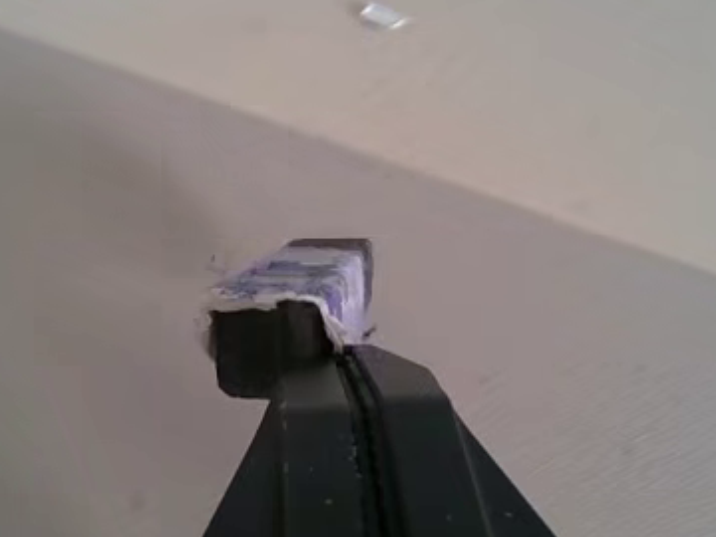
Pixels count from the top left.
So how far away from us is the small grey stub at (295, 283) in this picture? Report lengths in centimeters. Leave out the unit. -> 10.4
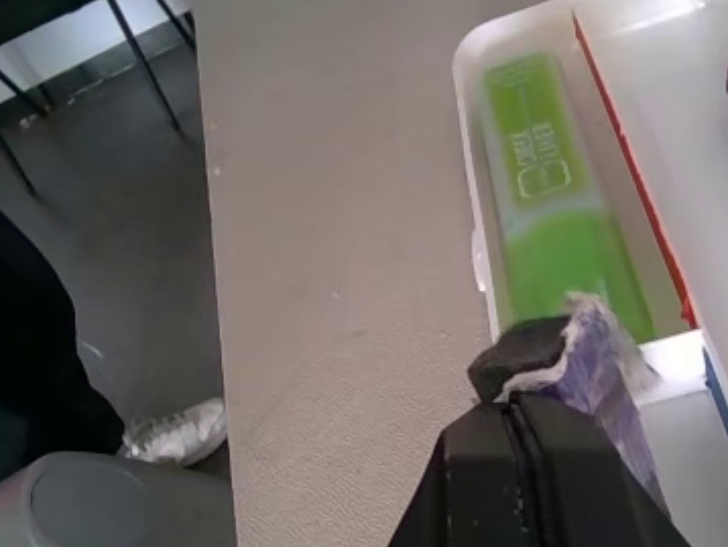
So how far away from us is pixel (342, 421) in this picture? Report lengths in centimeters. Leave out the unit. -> 20.5
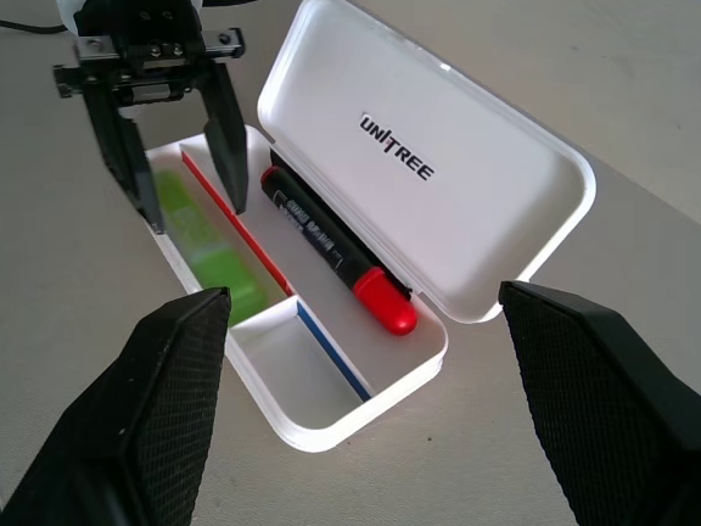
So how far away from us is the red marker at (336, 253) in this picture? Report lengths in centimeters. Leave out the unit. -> 30.1
